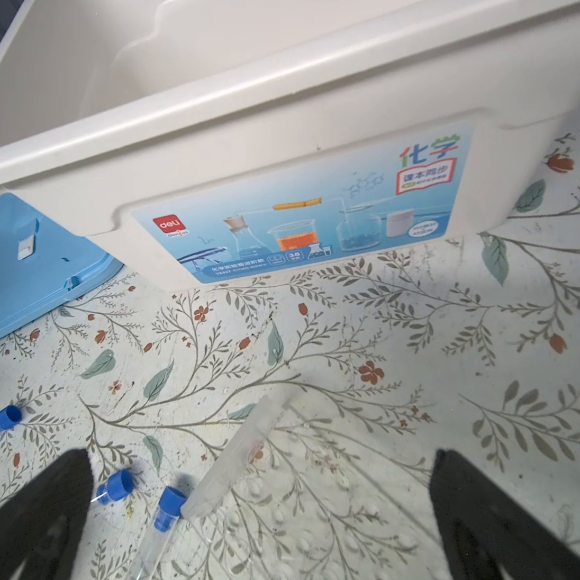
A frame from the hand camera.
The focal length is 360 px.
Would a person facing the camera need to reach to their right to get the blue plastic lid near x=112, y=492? Yes
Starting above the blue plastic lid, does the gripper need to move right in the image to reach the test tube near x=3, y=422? No
